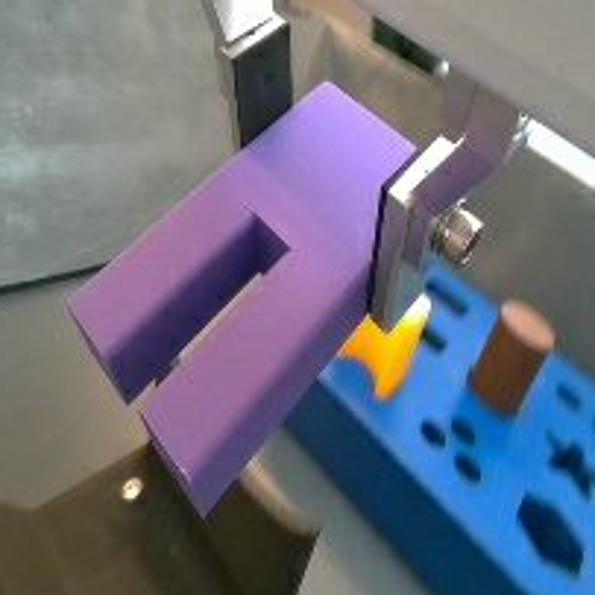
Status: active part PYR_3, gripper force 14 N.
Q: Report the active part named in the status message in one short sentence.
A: The active part is PYR_3.
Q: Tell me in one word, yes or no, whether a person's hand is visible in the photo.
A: No
Q: If I drew a straight line from the spot located at <142, 573> to the brown cylinder located at <520, 359>, how long would it be? Give it in centimetres. A rough figure will do.
A: 26
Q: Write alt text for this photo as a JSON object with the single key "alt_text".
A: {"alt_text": "A gripper holds a purple U-shaped block near a blue board with shaped holes, a brown cylinder and a yellow piece."}
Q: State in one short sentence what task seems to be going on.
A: A robot gripper seems to be handling shaped pieces for a board with matching holes.
Q: What distance is the brown cylinder located at <520, 359> from the camera at? Give it in centimetres. A rough figure will do.
A: 32
Q: Estimate depth: the yellow block located at <379, 353>. Give it in centimetres. A rough figure will do.
A: 32
Q: 6.5 centimeters — is the spot at <344, 320> closer than that to the camera?
A: no
